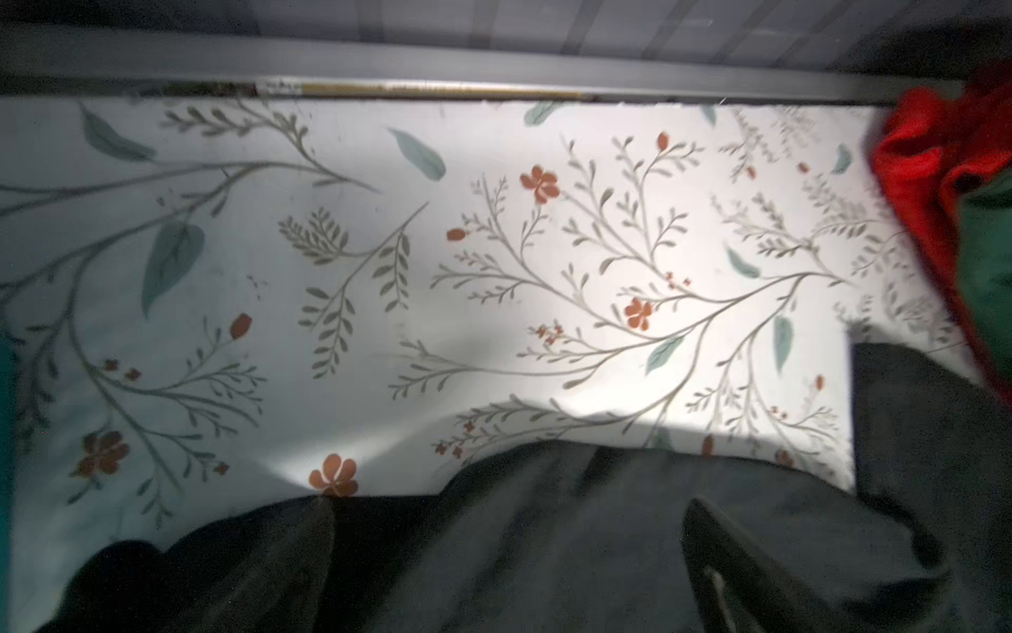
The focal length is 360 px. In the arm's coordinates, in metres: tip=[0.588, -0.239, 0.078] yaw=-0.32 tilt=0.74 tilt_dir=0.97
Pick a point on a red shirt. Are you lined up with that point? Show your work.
Red shirt: pixel (926, 154)
Where the gripper would land, going straight down: (475, 489)
Error right in the picture ≈ 0.269 m
Error up in the picture ≈ 0.165 m
Picture right, in the arm's axes = (cos(yaw), sin(yaw)) = (cos(-0.32), sin(-0.32)) = (0.949, -0.315)
Picture up, in the arm's axes = (-sin(yaw), cos(yaw)) = (0.315, 0.949)
Move = error right × picture right + error up × picture up = 0.269 × (0.949, -0.315) + 0.165 × (0.315, 0.949) = (0.307, 0.072) m
Goal = tip + move = (0.588, -0.239) + (0.307, 0.072) = (0.895, -0.167) m
Length of the move = √(0.307² + 0.072²) = 0.315 m
Lined up (within 0.02 m)? 0.315 ≥ 0.02, so no
